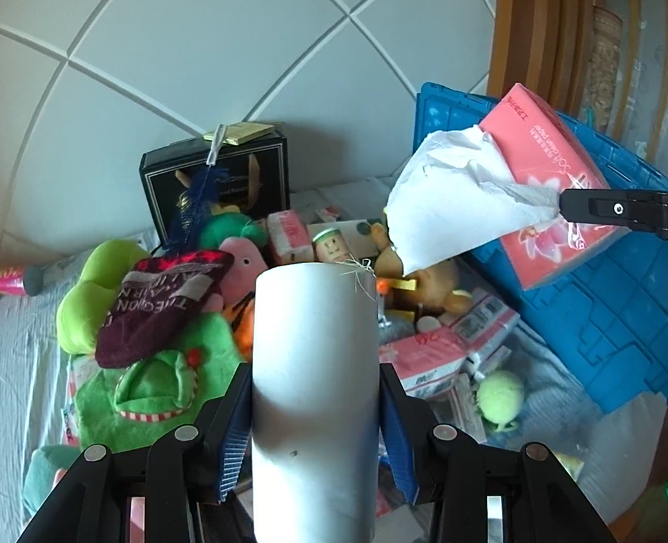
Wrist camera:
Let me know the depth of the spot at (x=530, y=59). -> 66.8 centimeters.
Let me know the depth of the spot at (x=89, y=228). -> 58.4 centimeters.
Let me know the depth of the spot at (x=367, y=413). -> 9.3 centimeters.
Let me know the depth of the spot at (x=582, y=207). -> 13.3 centimeters.
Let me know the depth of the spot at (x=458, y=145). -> 18.4 centimeters.
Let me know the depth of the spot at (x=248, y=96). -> 59.4 centimeters.
